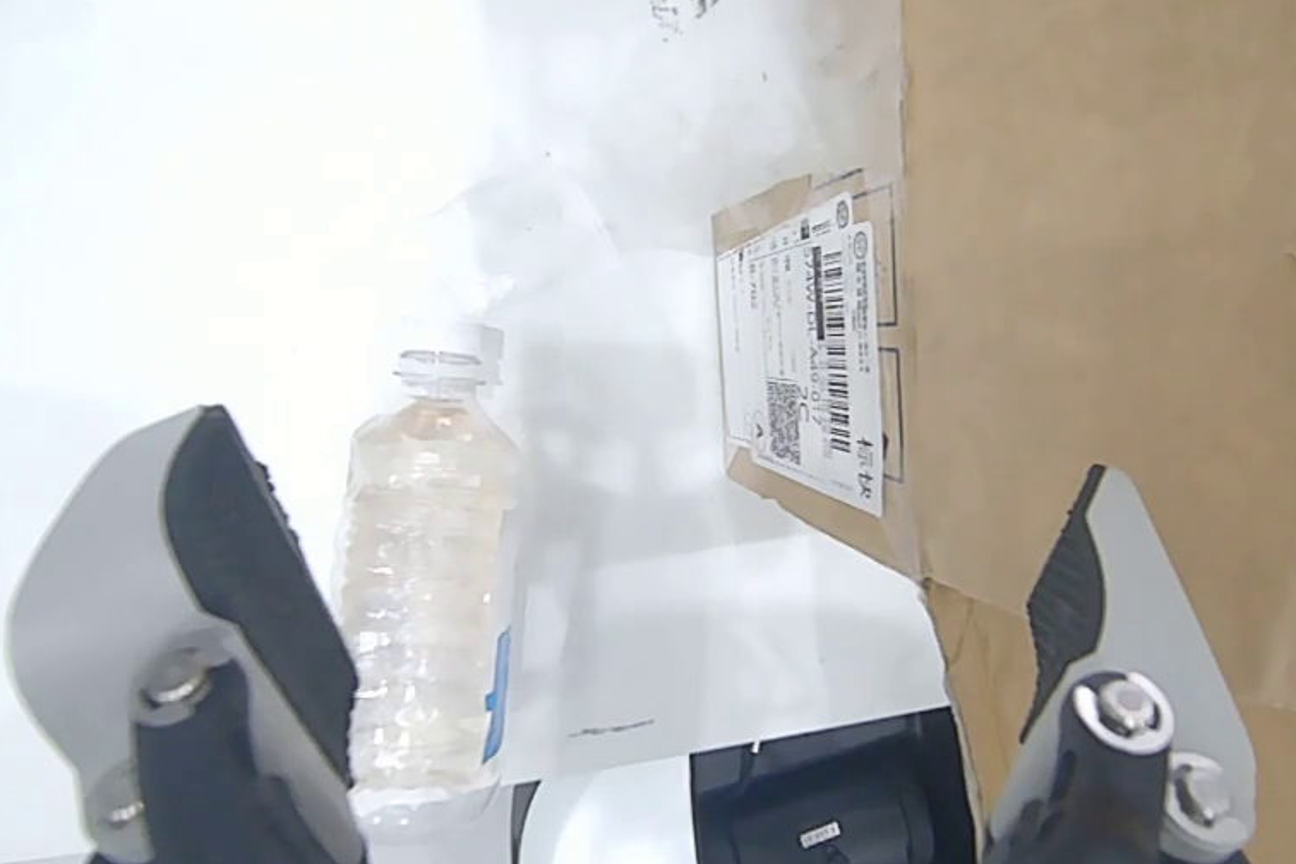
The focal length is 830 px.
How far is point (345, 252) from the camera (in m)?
0.30
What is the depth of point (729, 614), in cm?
36.3
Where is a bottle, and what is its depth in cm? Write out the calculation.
Location: (424, 580)
Opposite edges: (342, 578), (511, 586)
Size in the image = sqrt((511 - 342)^2 + (586 - 578)^2) = 169 px
Physical size: about 6.1 cm
Distance = focal length * physical size / size in the image = 830 * 6.1 / 169 = 30.0 cm
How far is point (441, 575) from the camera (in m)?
0.29
